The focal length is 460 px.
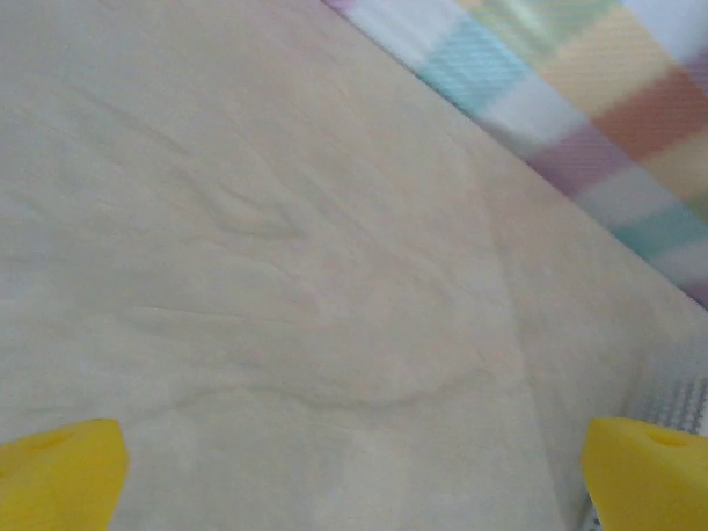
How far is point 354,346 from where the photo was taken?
33.2cm

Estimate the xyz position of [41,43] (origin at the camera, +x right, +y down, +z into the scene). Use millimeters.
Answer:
(-196, -139, 282)

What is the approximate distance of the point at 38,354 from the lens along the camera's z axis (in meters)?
0.230

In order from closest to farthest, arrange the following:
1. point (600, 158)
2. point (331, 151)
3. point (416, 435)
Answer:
point (416, 435) < point (331, 151) < point (600, 158)

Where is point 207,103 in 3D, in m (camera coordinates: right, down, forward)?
(-0.107, -0.119, 0.332)

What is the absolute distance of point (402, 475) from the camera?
31.9 centimetres

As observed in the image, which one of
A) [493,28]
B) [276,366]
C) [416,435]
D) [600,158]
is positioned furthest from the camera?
[600,158]

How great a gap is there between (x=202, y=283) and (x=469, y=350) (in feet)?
0.758

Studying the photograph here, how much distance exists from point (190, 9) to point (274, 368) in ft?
0.923

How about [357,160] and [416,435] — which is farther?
[357,160]

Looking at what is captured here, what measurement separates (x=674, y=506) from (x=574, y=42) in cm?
44.9

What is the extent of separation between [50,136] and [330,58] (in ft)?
0.807

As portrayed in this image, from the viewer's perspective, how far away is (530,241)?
1.612 ft

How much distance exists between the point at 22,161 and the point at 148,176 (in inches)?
2.65

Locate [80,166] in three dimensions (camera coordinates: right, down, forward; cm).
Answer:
(-16.5, -6.0, 27.1)

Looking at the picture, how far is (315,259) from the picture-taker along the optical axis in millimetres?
339

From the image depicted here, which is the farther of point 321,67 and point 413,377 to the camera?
point 321,67

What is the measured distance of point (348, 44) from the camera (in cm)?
43.6

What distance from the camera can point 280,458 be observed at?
0.279 metres

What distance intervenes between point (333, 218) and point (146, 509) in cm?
22.7

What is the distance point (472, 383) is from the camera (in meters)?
0.382

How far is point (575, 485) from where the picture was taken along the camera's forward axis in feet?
1.342

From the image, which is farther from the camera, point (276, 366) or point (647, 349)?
point (647, 349)
